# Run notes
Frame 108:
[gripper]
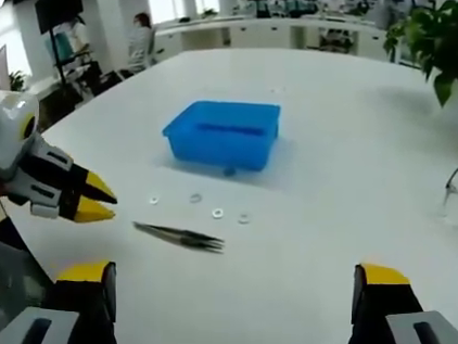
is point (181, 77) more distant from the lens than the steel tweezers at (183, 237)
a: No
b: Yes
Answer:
b
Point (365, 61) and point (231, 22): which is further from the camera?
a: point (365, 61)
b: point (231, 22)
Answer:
b
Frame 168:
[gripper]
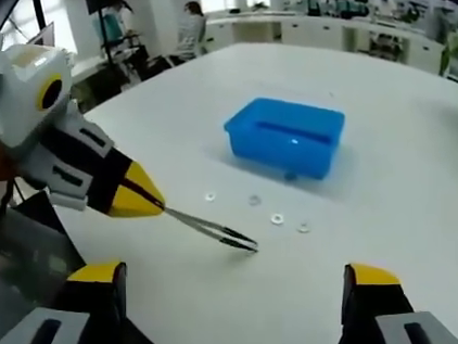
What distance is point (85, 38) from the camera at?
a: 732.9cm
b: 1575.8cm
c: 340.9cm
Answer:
c
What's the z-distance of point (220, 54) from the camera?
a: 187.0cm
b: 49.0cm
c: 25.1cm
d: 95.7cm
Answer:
d
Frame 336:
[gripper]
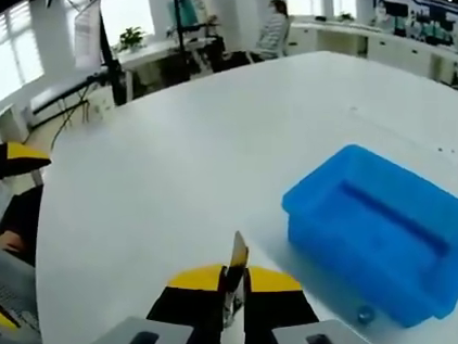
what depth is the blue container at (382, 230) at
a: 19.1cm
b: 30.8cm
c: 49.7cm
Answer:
a
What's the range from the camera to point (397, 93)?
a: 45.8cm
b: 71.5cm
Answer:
a
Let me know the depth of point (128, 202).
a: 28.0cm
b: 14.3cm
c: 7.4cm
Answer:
a
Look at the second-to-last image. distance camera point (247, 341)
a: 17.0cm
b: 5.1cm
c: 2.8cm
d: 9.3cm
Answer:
a
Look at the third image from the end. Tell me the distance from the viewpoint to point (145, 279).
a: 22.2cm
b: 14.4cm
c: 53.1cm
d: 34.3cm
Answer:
a
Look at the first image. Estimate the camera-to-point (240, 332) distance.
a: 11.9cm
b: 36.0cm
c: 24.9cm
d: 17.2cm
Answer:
d
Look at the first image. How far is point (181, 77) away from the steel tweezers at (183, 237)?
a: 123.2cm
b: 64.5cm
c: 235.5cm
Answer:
b
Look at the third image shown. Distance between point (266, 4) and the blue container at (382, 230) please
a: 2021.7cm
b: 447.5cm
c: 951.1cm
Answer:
b
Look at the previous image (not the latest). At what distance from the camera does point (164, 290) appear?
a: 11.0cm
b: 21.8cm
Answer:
b
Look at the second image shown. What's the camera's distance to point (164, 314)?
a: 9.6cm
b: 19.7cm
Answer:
b
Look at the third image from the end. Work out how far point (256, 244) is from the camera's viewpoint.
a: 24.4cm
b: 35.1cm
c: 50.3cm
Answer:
a
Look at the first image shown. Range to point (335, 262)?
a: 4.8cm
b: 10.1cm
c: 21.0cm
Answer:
c
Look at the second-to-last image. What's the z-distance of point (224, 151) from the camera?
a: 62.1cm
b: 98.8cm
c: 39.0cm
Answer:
c
